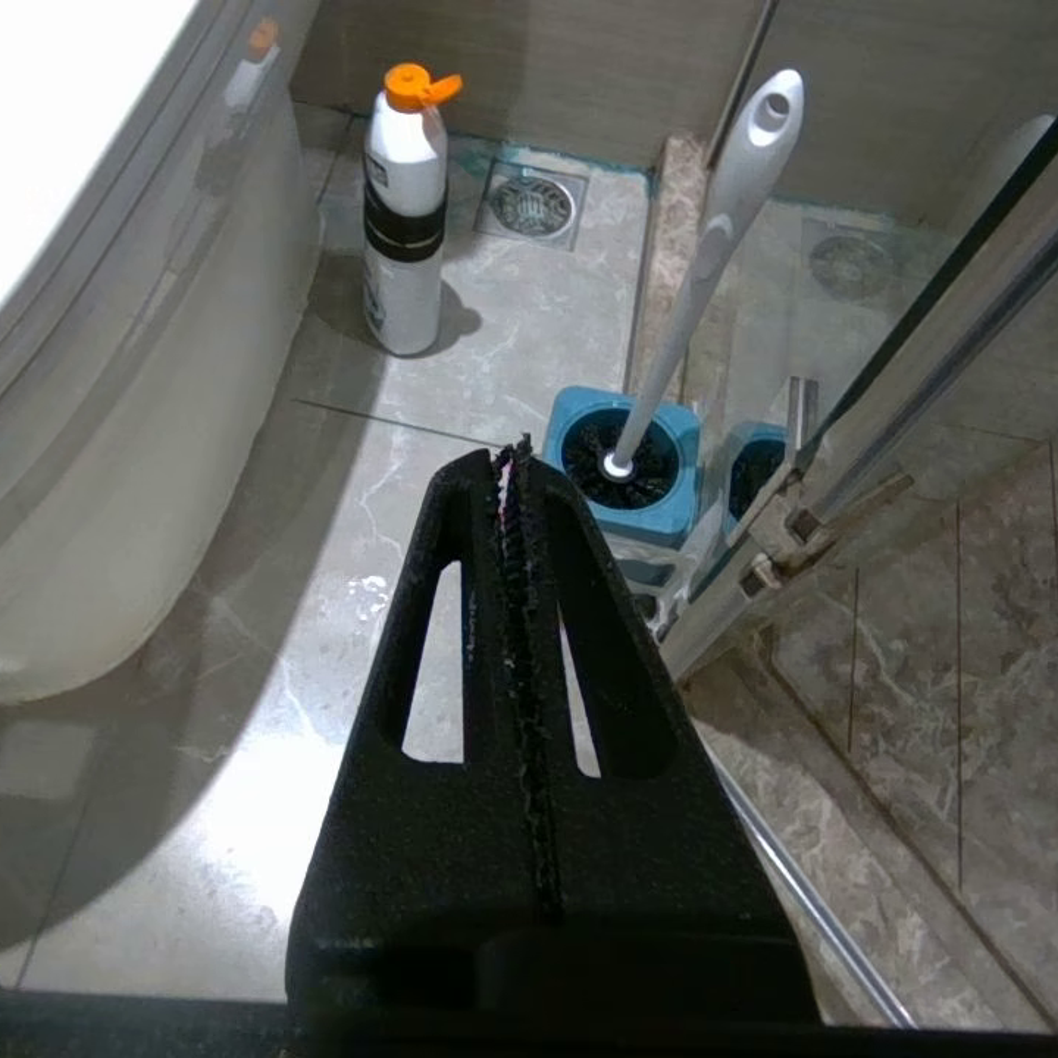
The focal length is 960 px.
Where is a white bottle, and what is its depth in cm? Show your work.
Location: (404, 156)
Endpoints: (365, 205), (444, 212)
Size in the image = √((444 - 365)² + (212 - 205)²) = 79 px
Real size ≈ 5.7 cm
Depth = focal length · real size / size in the image = 960 · 5.7 / 79 = 69.3 cm
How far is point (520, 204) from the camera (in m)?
0.91
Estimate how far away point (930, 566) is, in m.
0.73
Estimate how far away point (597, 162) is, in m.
0.93
